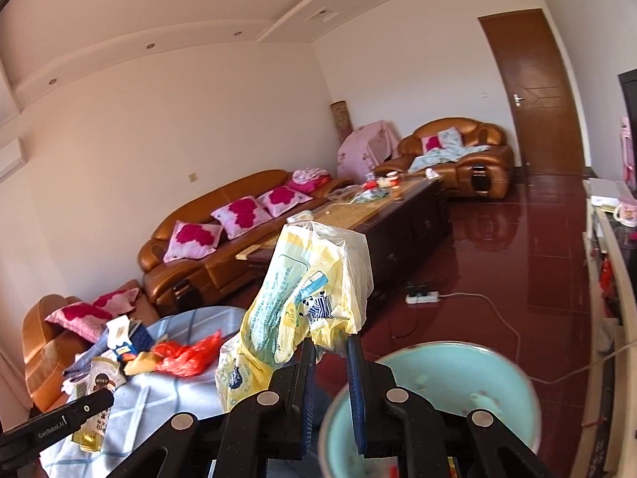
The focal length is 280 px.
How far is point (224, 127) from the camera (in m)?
2.886
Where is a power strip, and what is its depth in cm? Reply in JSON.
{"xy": [433, 296], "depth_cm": 133.5}
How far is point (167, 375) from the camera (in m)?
0.403
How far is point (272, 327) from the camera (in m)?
0.139
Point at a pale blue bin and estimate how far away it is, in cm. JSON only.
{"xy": [458, 376], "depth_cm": 31.5}
